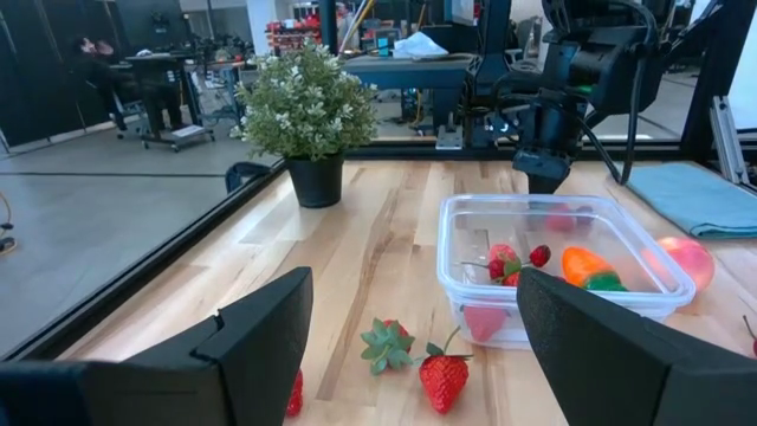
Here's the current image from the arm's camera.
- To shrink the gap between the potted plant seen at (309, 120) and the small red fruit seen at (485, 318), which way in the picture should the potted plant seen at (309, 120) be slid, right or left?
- right
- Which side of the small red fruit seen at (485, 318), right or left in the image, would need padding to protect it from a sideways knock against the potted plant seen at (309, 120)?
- left
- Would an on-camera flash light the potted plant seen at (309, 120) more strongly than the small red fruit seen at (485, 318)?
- no
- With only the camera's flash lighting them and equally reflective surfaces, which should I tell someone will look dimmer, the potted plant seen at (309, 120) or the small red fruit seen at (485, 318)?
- the potted plant
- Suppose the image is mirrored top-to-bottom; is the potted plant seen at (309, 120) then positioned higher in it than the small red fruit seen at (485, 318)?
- no
